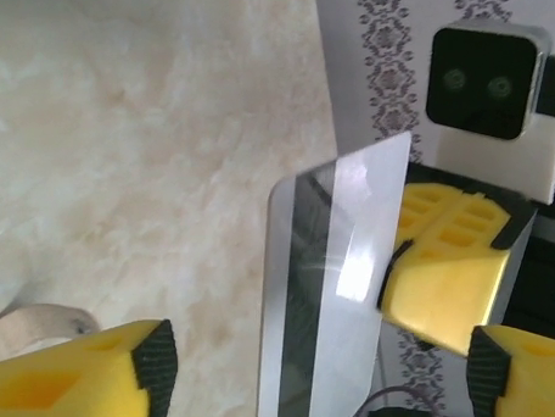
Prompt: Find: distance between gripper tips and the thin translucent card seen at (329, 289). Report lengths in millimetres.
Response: 16

